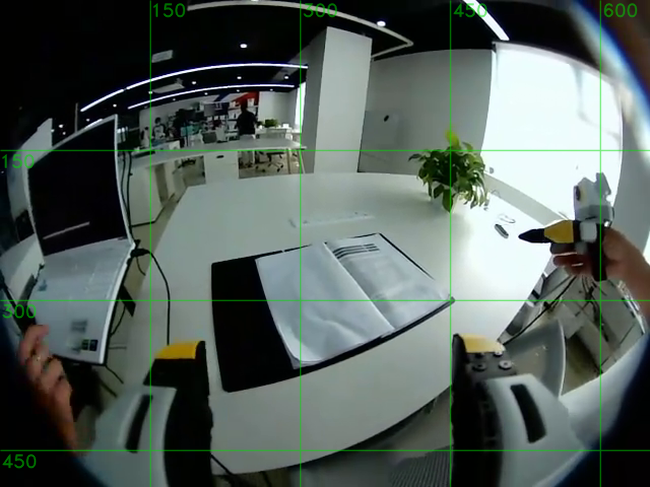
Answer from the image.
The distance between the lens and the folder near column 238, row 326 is 1.1 ft.
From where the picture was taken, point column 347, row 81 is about 7.8 ft away.
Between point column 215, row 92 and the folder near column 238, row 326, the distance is 24.7 ft.
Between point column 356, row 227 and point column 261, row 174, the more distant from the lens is point column 261, row 174.
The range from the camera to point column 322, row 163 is 9.7 ft.
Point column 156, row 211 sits 6.9 ft from the camera.
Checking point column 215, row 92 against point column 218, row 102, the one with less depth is point column 218, row 102.
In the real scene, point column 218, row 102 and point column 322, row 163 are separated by 10.8 ft, point to point.
